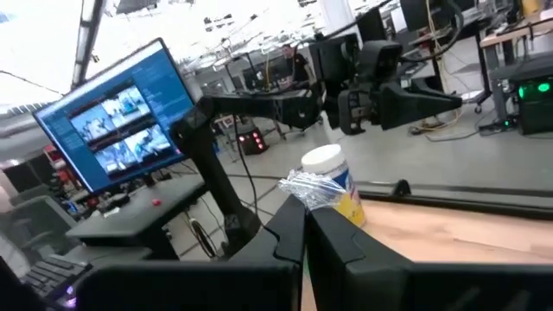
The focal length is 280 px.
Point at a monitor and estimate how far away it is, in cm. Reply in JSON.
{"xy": [106, 123], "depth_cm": 111.5}
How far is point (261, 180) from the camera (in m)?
4.10
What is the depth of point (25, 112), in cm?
431.9
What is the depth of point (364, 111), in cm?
36.7
